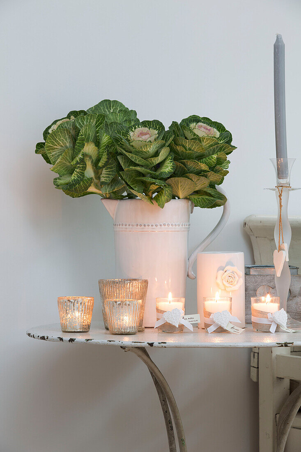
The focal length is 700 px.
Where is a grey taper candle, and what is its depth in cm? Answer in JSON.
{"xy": [281, 106], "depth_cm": 118.7}
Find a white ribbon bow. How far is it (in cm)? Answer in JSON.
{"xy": [274, 321], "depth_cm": 115.0}
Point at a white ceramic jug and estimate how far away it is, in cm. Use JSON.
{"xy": [156, 245], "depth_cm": 124.2}
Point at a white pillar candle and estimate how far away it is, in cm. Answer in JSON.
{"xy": [212, 285], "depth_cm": 123.2}
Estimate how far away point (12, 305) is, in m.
1.408
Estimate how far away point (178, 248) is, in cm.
125.9
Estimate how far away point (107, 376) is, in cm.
147.4
